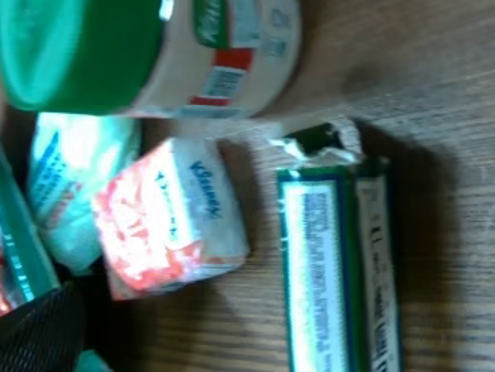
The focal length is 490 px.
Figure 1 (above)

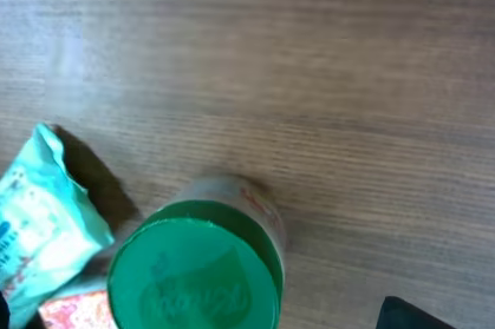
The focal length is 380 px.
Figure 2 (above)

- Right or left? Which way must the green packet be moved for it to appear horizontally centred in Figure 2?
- right
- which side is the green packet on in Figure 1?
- right
